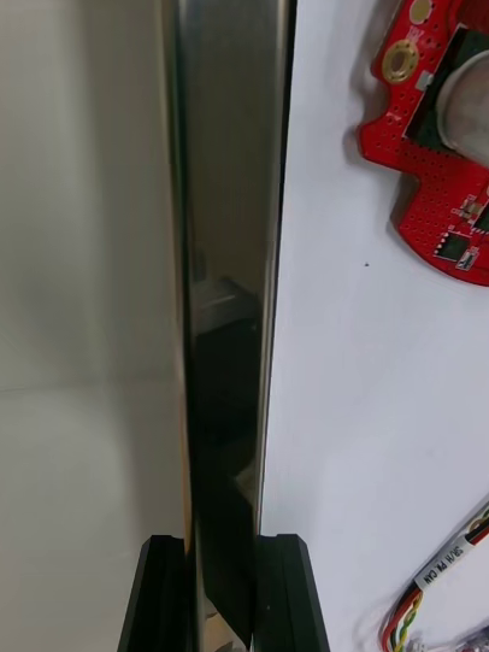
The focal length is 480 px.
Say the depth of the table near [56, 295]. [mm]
92
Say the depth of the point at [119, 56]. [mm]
76
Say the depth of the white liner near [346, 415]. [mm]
144
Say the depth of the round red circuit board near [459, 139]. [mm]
89
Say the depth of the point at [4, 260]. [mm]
86
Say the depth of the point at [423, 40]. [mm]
85
